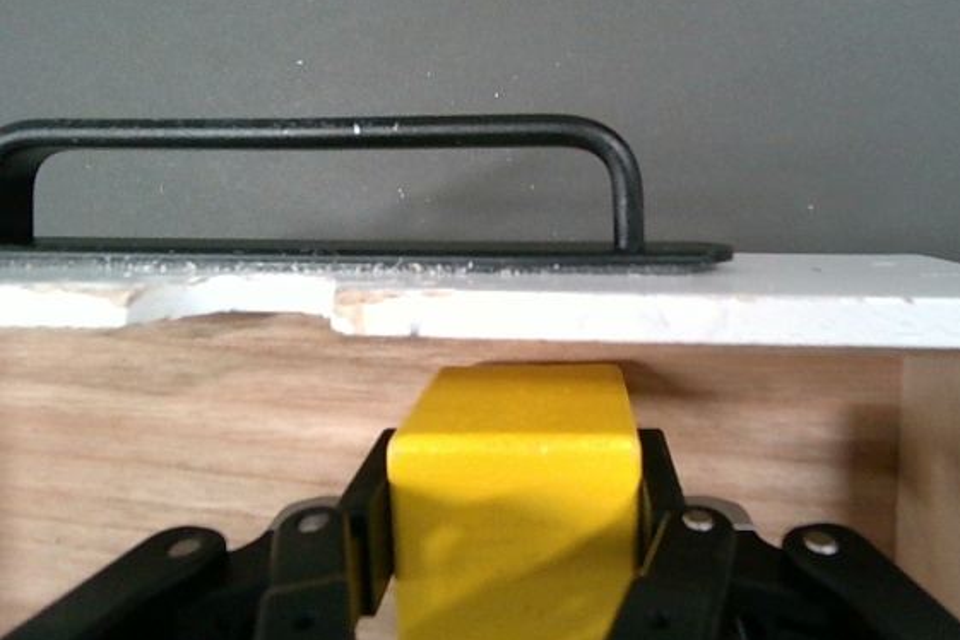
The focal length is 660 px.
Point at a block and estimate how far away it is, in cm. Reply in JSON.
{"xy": [515, 462], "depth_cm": 12.3}
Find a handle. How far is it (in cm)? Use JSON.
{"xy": [28, 142], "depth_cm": 15.7}
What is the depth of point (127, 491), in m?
0.196
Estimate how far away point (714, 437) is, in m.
0.186
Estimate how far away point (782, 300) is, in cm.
11.4
